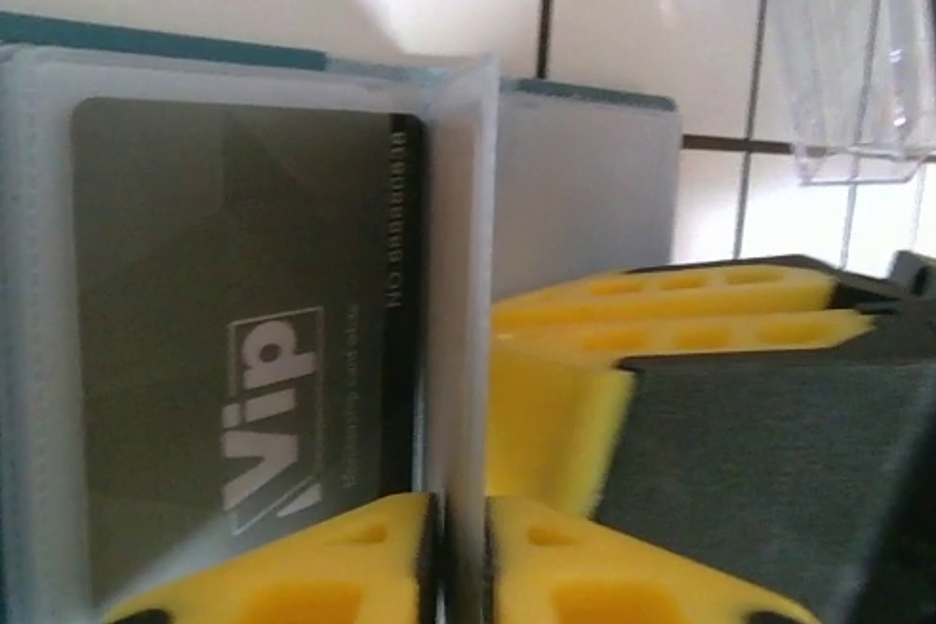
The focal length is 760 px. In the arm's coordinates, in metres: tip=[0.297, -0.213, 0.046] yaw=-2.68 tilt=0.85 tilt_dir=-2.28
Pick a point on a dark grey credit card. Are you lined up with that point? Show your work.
Dark grey credit card: pixel (243, 365)
Spot straight below the gripper: (327, 462)
Gap right in the picture ~ -0.012 m
Gap up in the picture ~ 0.018 m
Picture right, in the arm's axes = (cos(yaw), sin(yaw)) = (cos(-2.68), sin(-2.68)) = (-0.895, -0.445)
Picture up, in the arm's axes = (-sin(yaw), cos(yaw)) = (0.445, -0.895)
Move = gap right * picture right + gap up * picture up = -0.012 * (-0.895, -0.445) + 0.018 * (0.445, -0.895) = (0.019, -0.011) m
Target = tip + move = (0.297, -0.213) + (0.019, -0.011) = (0.316, -0.224) m
Distance to move = sqrt(0.019**2 + (-0.011)**2) = 0.022 m
Lined up (within 0.02 m)? 0.022 >= 0.02, so no
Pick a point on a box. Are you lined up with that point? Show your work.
Box: pixel (834, 2)
Spot straight below the gripper: (327, 462)
Gap right in the picture ~ 0.214 m
Gap up in the picture ~ 0.091 m
Picture right, in the arm's axes = (cos(yaw), sin(yaw)) = (cos(-2.68), sin(-2.68)) = (-0.895, -0.445)
Picture up, in the arm's axes = (-sin(yaw), cos(yaw)) = (0.445, -0.895)
Move = gap right * picture right + gap up * picture up = 0.214 * (-0.895, -0.445) + 0.091 * (0.445, -0.895) = (-0.151, -0.177) m
Target = tip + move = (0.297, -0.213) + (-0.151, -0.177) = (0.146, -0.390) m
Distance to move = sqrt((-0.151)**2 + (-0.177)**2) = 0.233 m
Lined up (within 0.02 m)? 0.233 >= 0.02, so no
